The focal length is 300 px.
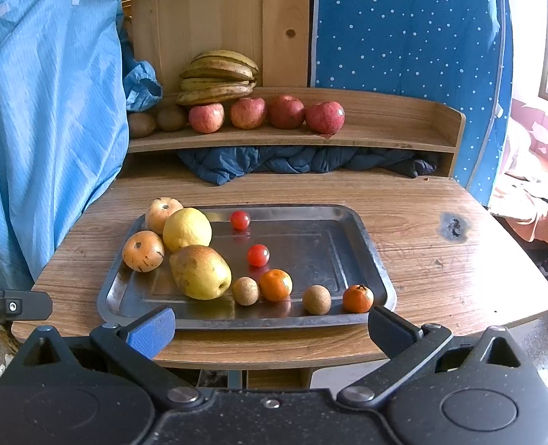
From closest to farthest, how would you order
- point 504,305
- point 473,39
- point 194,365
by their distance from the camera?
point 194,365, point 504,305, point 473,39

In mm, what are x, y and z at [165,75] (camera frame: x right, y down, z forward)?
(-215, -297, 521)

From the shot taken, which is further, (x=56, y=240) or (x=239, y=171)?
(x=239, y=171)

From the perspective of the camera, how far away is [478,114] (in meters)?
0.510

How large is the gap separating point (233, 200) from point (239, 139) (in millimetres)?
110

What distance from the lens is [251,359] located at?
0.260 metres

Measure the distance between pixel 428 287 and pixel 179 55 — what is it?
0.579 metres

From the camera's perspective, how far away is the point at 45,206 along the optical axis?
1.089 ft

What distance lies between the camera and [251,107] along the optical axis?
1.632 ft

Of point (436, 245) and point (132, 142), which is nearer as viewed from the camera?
point (436, 245)

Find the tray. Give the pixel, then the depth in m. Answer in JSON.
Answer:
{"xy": [348, 240], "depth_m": 0.383}

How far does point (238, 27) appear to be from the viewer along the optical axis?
0.480 m

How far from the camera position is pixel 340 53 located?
1.645 feet

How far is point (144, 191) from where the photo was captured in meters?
0.494

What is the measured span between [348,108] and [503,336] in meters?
0.559

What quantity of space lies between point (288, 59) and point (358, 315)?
1.549ft

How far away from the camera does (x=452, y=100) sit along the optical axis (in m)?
0.523

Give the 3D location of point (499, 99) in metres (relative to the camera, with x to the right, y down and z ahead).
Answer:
(0.481, -0.272, 0.468)
